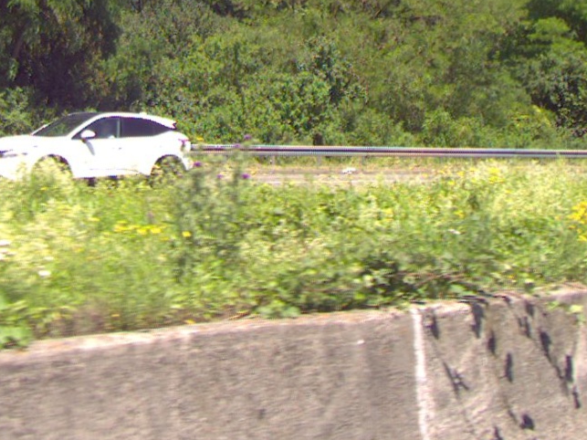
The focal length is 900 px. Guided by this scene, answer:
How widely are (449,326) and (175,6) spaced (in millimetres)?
65089

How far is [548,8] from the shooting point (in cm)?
6439

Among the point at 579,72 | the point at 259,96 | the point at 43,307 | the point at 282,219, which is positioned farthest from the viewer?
the point at 579,72

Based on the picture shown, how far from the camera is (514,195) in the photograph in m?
5.84

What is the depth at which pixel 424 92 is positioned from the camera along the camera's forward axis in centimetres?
4505

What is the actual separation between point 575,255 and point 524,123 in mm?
40901

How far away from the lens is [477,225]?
4743 mm

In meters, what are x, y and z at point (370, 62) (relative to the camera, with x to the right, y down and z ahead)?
(3.07, -6.34, 38.86)

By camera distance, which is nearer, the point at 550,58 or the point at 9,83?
the point at 9,83

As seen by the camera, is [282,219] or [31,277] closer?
[31,277]

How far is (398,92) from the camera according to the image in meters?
44.7

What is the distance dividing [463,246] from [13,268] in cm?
200

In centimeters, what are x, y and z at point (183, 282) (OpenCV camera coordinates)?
(-39, 21, 321)

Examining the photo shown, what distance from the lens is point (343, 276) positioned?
11.8 ft

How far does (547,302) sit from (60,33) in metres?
28.9

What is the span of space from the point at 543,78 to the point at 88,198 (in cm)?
4660

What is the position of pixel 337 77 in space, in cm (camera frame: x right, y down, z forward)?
(167, -555, 3737)

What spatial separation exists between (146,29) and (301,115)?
114ft

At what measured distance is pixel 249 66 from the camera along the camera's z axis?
115ft

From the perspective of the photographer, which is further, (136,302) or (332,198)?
(332,198)

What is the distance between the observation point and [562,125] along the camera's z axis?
4917 centimetres

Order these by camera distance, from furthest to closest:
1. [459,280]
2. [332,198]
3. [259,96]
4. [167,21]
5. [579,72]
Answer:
[167,21] > [579,72] > [259,96] > [332,198] > [459,280]

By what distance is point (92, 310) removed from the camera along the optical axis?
297cm
